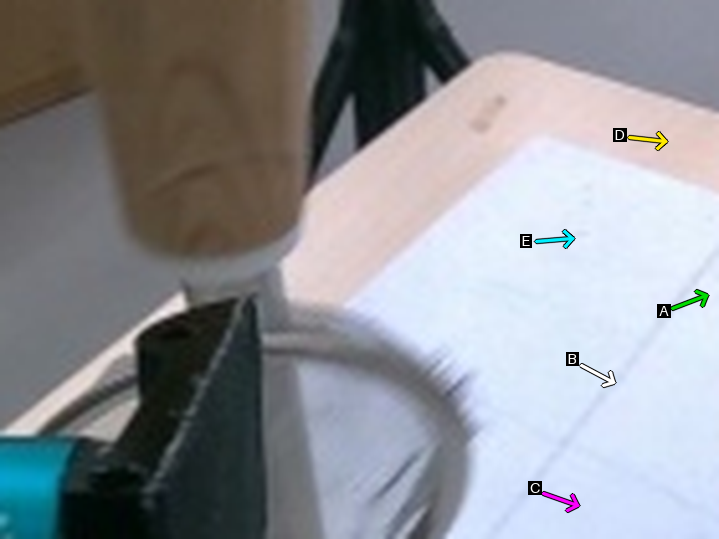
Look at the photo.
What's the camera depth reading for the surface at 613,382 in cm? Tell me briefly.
47.9 centimetres, roughly.
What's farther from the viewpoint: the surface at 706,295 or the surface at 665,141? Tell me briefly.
Farther: the surface at 665,141
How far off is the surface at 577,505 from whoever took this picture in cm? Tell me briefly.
Estimated at 43.0 centimetres.
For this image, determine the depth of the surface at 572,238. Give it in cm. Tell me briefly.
Approximately 55.7 centimetres.
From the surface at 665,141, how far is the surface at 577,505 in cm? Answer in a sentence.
I get 28.8 centimetres.
